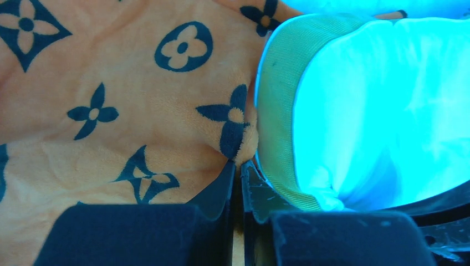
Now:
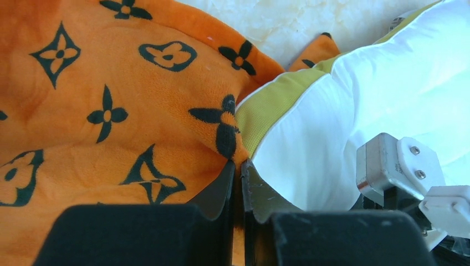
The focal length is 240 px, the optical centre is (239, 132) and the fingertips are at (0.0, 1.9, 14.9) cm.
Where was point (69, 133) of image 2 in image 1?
[41, 126]
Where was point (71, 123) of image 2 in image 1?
[45, 116]
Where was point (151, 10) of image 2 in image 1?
out of view
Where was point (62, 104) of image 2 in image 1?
[37, 93]
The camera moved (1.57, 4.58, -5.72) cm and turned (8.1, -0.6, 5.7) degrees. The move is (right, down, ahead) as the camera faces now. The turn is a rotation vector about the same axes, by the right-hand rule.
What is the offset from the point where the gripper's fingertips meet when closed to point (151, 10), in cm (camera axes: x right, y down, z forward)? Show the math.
Same point in image 1: out of view, so can't triangulate
Depth ~ 28.1 cm
Right of the camera ~ -10.3 cm
Down from the camera ~ -14.5 cm
Offset = (right, down, depth) - fingertips = (-10.3, -14.5, 28.1) - (0.0, 1.9, 14.9) = (-10.3, -16.4, 13.2) cm
Between the fingers? no
